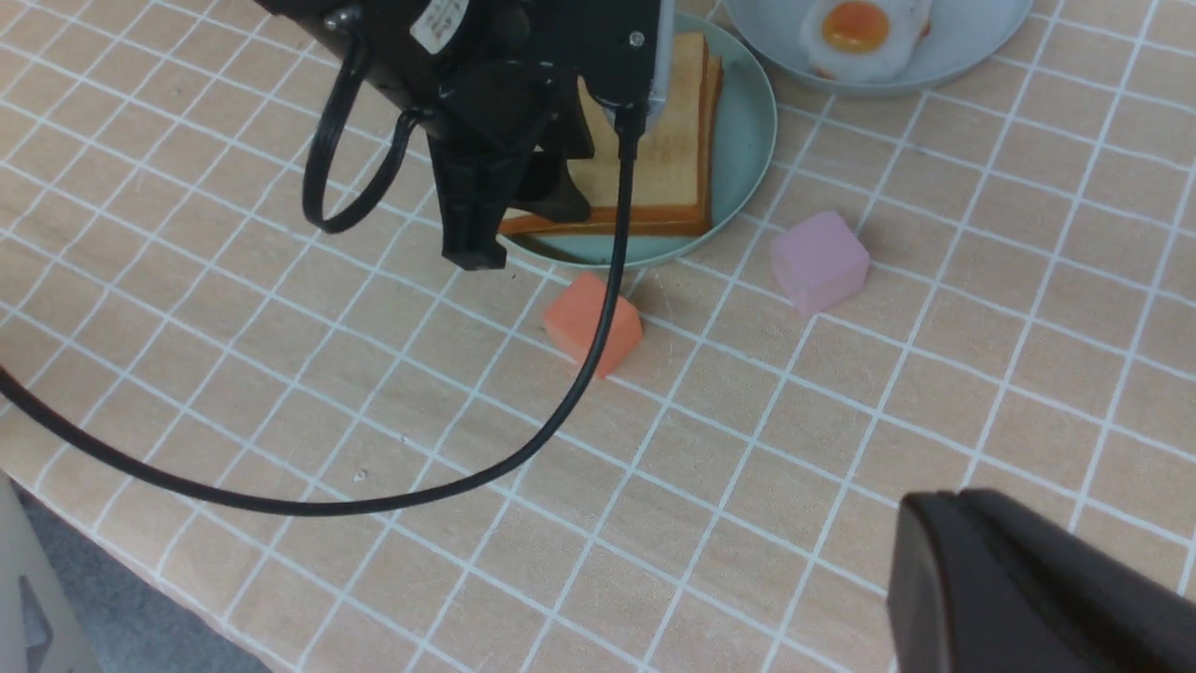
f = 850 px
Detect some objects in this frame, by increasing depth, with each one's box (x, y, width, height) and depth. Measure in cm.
purple cube: [771, 212, 99, 105], 42.2 cm
orange block: [543, 272, 100, 107], 42.8 cm
bread slice: [500, 33, 222, 203], 44.0 cm
green plate: [507, 13, 270, 256], 50.0 cm

